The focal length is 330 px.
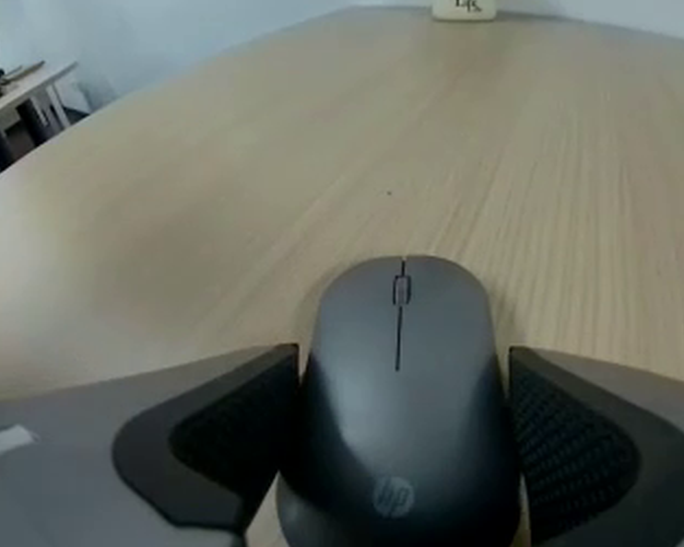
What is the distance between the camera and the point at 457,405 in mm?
83

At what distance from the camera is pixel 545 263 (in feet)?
0.425

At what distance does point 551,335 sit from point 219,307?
0.454 ft

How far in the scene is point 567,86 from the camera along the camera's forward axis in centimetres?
23.5

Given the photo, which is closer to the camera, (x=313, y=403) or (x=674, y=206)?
(x=313, y=403)

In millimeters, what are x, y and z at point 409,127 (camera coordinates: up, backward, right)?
(107, -223, 48)

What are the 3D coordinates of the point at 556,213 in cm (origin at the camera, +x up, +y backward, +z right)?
(2.7, -14.5, 10.9)

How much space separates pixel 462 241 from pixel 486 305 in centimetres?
5.1

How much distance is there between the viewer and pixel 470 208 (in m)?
0.160

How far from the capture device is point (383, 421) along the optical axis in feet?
0.273

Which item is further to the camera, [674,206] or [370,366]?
[674,206]

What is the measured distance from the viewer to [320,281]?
0.150m

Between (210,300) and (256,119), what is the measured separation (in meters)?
0.193

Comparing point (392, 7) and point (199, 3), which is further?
point (199, 3)

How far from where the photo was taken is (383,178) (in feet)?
0.623

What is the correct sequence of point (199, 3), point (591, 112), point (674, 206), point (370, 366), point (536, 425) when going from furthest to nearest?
1. point (199, 3)
2. point (591, 112)
3. point (674, 206)
4. point (370, 366)
5. point (536, 425)

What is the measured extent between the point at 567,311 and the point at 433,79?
0.265 meters

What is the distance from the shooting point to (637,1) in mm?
325

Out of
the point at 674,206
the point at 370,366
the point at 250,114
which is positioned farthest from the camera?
the point at 250,114

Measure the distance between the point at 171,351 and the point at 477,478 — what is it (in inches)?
4.90

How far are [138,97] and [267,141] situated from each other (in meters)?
0.321

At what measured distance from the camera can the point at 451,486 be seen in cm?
7.3

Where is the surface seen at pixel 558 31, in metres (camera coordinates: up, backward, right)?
(0.384, -0.365, 0.345)
